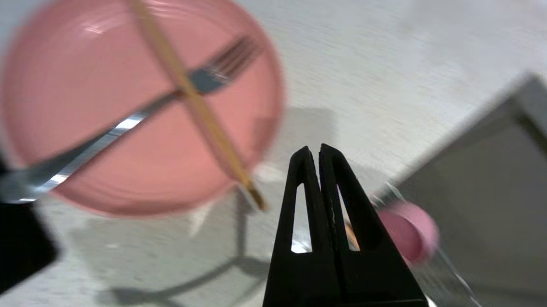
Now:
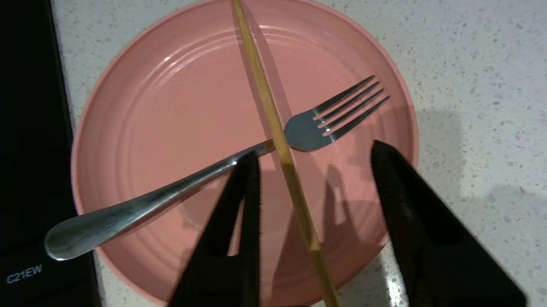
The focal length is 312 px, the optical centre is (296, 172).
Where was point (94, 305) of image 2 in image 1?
[52, 247]
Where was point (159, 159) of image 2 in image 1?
[81, 119]
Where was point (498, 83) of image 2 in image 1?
[330, 36]
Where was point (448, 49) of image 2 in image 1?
[295, 14]
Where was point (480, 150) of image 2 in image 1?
[326, 81]
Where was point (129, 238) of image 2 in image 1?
[73, 183]
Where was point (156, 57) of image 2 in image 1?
[56, 32]
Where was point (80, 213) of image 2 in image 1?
[22, 167]
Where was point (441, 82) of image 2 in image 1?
[294, 38]
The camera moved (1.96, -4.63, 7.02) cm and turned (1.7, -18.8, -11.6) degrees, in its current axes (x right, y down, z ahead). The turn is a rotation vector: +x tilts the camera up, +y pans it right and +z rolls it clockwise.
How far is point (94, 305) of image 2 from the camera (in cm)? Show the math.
Match in image 1: (52, 247)
Lens distortion: small
Without the rotation = (52, 247) rotated by (-1.7, 18.8, 11.6) degrees = (177, 210)
Parallax in y = 210 − 305 = -95 px
Pixels from centre = 210 − 172 = 38 px
Depth = (focal length × move down − pixels from centre × move ahead) / parallax = (312 × (-4.63) − 38 × 7.02) / (-95) = (-1444.56 − 266.76) / (-95) = -1711.32 / (-95) = 18.0 cm
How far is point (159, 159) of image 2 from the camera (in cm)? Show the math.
Match in image 1: (81, 119)
Lens distortion: small
Without the rotation = (81, 119) rotated by (-1.7, 18.8, 11.6) degrees = (219, 109)
Parallax in x = 219 − 159 = 60 px
Pixels from centre = 219 − 296 = -77 px
Depth = (focal length × move right − pixels from centre × move ahead) / parallax = (312 × 1.96 − (-77) × 7.02) / 60 = (611.52 − (-540.54)) / 60 = 1152.06 / 60 = 19.2 cm
